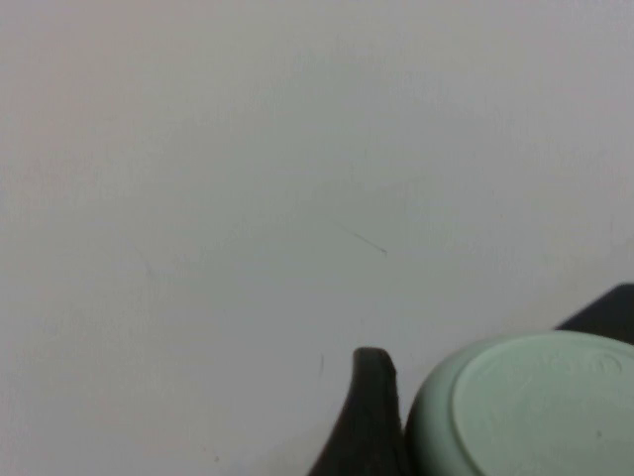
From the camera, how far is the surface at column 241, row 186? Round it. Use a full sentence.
The depth of the surface at column 241, row 186 is 21 in.
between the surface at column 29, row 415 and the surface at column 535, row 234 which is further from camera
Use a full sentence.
Between the surface at column 29, row 415 and the surface at column 535, row 234, the object deeper in the scene is the surface at column 535, row 234.
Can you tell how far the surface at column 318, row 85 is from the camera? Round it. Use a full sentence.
Relative to the camera, the surface at column 318, row 85 sits at a depth of 21 in.
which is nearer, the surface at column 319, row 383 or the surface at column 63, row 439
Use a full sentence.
When the surface at column 319, row 383 and the surface at column 63, row 439 are compared by distance to the camera, the closer is the surface at column 63, row 439.
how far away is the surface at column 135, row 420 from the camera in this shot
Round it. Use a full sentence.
Measured from the camera, the surface at column 135, row 420 is 23 in away.
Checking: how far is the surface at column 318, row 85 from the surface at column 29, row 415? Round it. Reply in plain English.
Straight-line distance, the surface at column 318, row 85 to the surface at column 29, row 415: 15 in.
